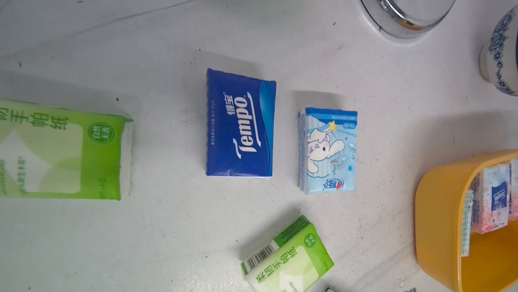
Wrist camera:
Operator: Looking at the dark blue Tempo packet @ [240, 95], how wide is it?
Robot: 5.0 cm
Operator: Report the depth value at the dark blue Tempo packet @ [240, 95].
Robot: About 16.6 cm from the camera.
